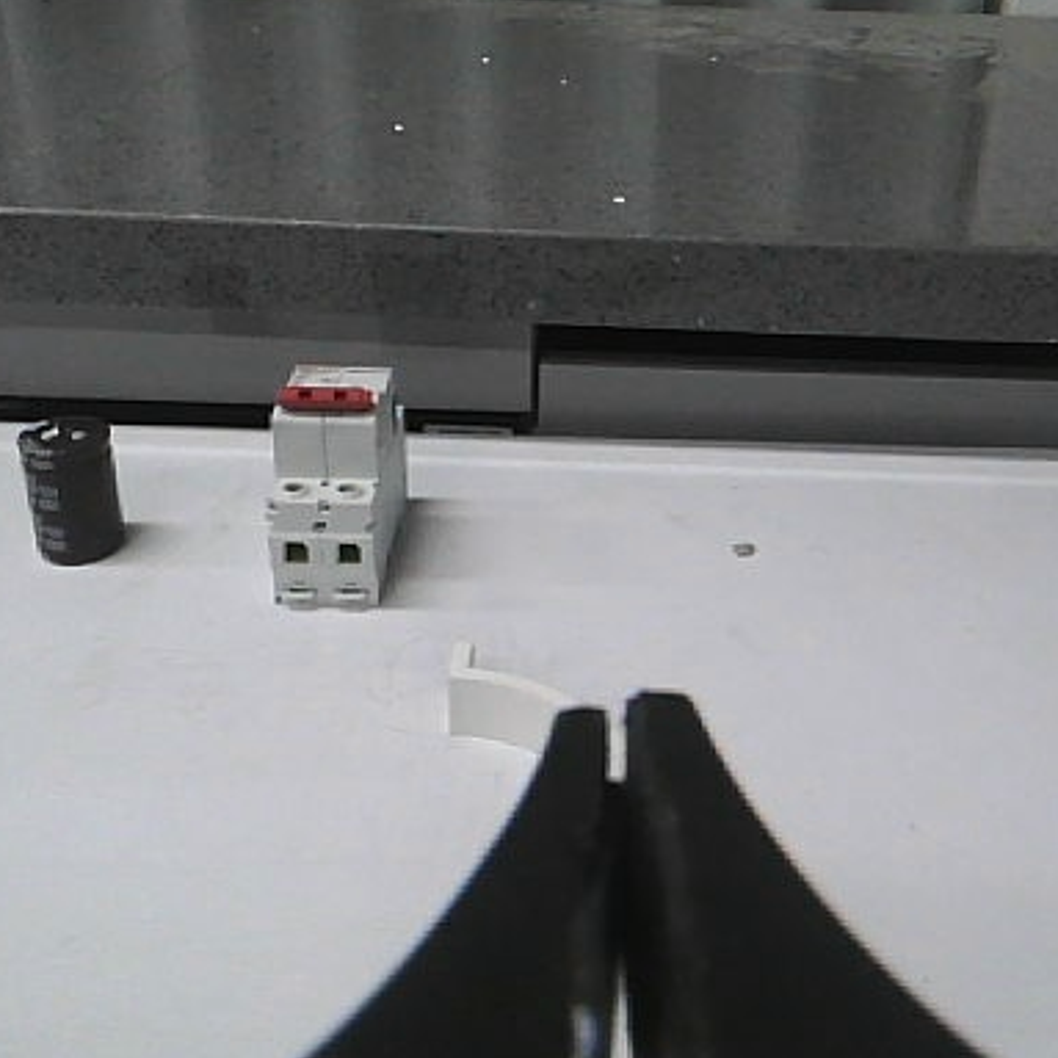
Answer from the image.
Before I go further, how long is the black cylinder in centimetres? No need to be exact.
Around 5 cm

